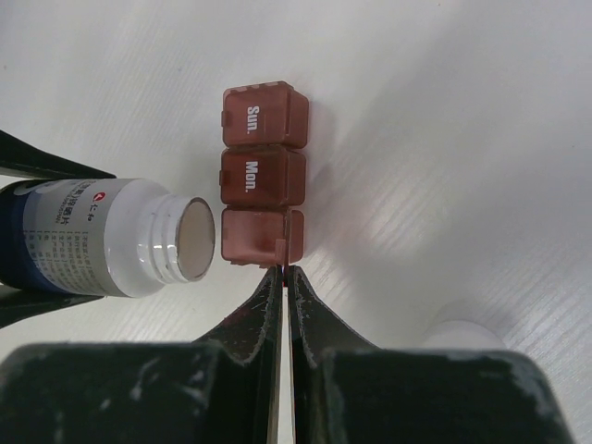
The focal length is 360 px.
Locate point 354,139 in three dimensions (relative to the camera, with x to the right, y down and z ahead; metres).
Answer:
(0.028, -0.041, 0.174)

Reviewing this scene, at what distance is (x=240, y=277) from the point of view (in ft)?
0.671

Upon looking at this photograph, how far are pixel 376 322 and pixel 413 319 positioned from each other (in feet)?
0.057

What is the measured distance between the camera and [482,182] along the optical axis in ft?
0.496

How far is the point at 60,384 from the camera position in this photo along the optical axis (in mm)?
31

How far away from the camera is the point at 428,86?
0.520 feet

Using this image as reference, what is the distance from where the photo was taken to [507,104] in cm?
14.6

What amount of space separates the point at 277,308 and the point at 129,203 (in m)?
0.076

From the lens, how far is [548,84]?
140 millimetres

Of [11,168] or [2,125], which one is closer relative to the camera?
[11,168]

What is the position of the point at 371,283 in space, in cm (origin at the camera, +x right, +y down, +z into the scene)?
(3.6, 2.8, 17.3)

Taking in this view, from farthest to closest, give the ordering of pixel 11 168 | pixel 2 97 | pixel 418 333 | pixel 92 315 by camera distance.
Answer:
pixel 2 97
pixel 92 315
pixel 418 333
pixel 11 168

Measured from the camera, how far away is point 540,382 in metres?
0.032

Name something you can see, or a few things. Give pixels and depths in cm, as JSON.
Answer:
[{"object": "containers", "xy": [264, 176], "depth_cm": 16.9}]

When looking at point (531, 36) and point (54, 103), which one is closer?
point (531, 36)

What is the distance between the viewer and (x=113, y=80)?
0.793ft

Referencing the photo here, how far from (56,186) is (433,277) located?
0.164m

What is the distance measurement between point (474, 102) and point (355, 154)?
0.179ft
